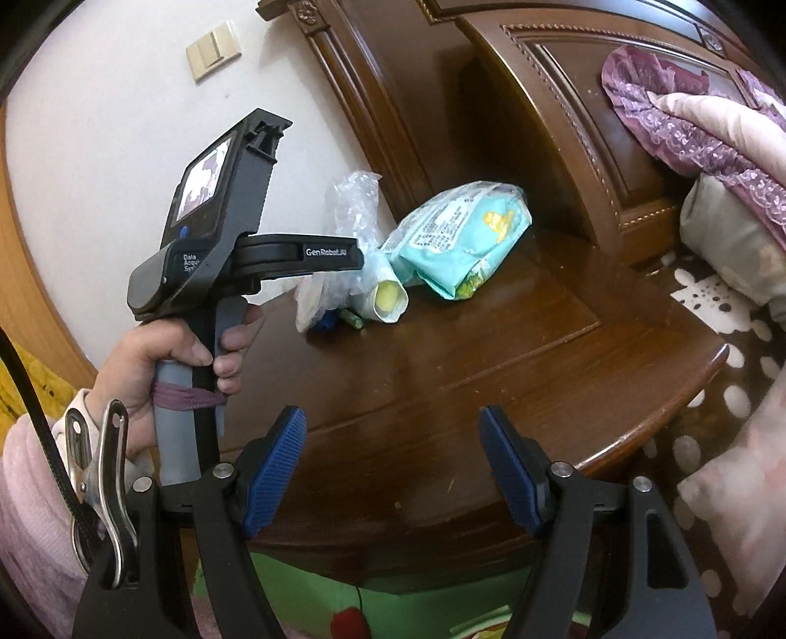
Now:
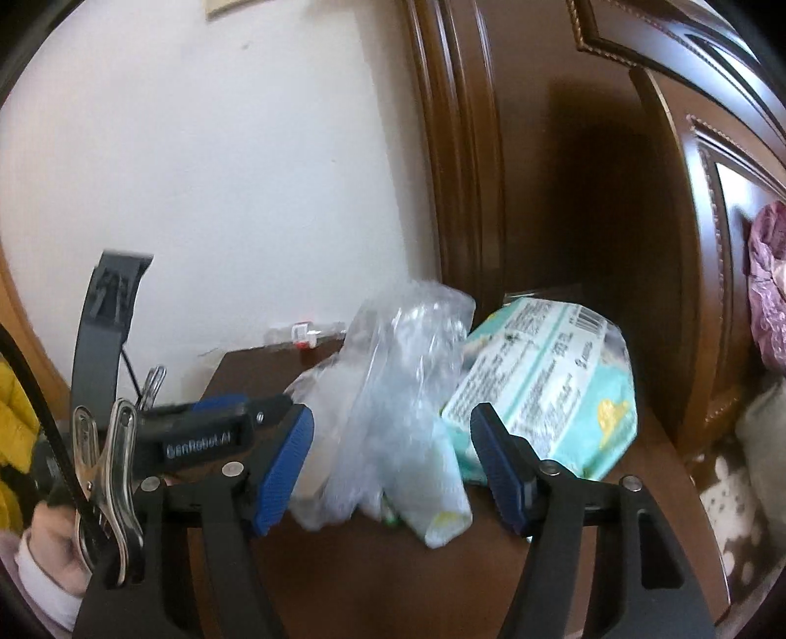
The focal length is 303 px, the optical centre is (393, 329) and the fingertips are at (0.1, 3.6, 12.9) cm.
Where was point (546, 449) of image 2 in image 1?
[446, 245]
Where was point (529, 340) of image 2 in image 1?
[434, 202]
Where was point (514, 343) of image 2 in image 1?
[424, 207]
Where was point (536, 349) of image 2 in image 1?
[438, 204]
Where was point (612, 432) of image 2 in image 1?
[505, 231]
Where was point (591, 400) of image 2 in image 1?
[477, 214]
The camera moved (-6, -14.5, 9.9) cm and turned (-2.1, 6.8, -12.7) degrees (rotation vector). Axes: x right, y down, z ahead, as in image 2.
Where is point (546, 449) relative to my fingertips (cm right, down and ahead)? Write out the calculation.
In image 1: (446, 245)
Lens distortion: too large to triangulate
Depth ~ 15.1 cm
Right of the camera ~ 9.0 cm
Down from the camera ~ 7.0 cm
Offset = (right, down, depth) - fingertips = (9.0, 7.0, 15.1) - (0.1, 3.6, 12.9) = (8.9, 3.4, 2.2) cm
Between the fingers? no
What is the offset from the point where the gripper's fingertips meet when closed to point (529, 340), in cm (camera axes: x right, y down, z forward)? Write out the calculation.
In image 1: (434, 202)
Lens distortion: too large to triangulate
Depth ~ 20.4 cm
Right of the camera ~ 9.9 cm
Down from the camera ~ 0.8 cm
Offset = (right, down, depth) - fingertips = (9.9, 0.8, 20.4) - (0.1, 3.6, 12.9) = (9.8, -2.8, 7.5) cm
Between the fingers? no
